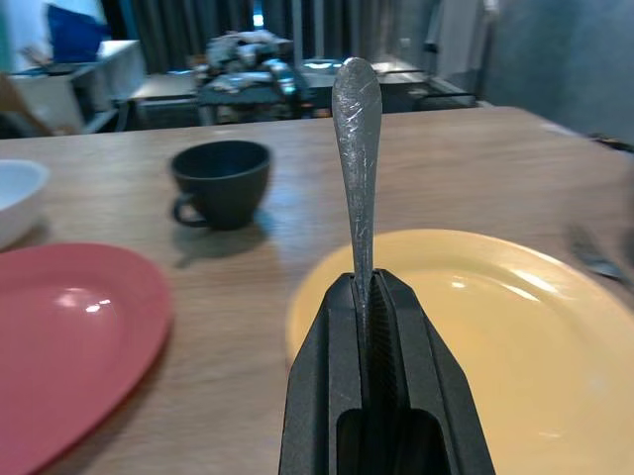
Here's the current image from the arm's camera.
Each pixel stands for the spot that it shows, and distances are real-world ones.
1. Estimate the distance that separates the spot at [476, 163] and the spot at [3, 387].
19 in.
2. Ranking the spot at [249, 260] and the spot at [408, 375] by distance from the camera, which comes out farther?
The spot at [249, 260].
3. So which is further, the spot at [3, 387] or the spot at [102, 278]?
The spot at [102, 278].
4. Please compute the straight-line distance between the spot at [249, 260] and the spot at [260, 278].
1 in.
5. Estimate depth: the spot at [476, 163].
19 in.
